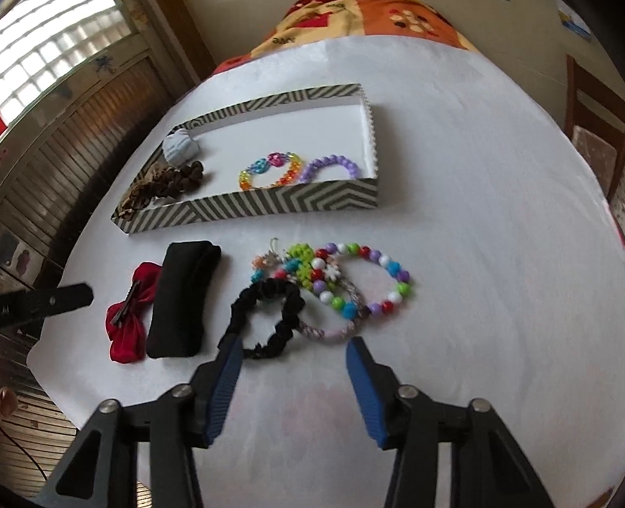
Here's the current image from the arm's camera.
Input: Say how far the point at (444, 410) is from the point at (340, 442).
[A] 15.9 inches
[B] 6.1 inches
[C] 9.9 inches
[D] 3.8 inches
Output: D
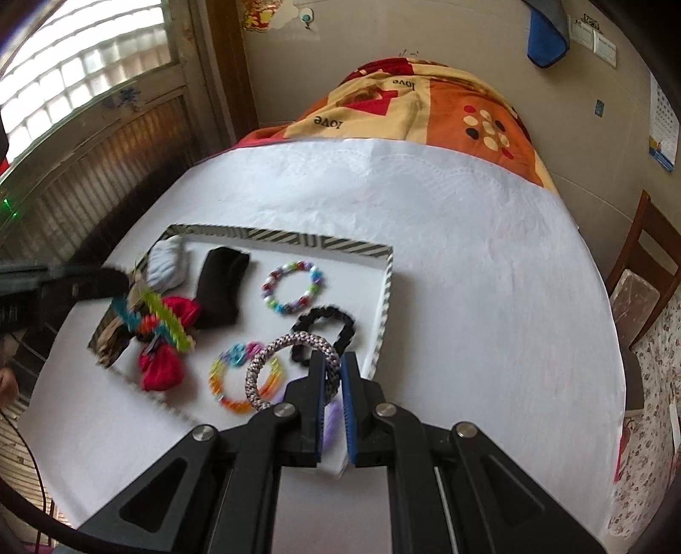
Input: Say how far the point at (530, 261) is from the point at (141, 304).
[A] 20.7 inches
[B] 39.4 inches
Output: A
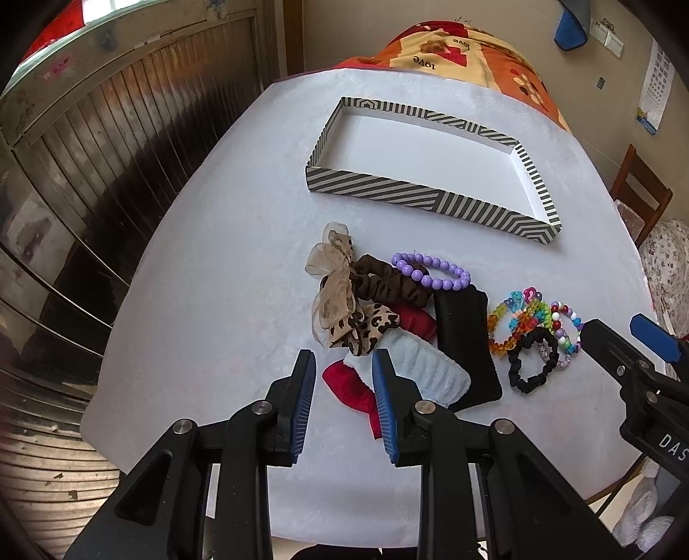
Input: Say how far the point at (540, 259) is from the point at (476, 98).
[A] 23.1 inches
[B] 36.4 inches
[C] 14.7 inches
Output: C
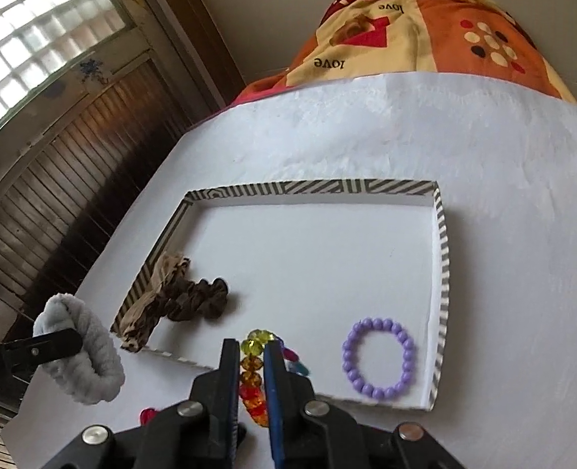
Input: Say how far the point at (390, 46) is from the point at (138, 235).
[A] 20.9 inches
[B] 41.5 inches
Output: A
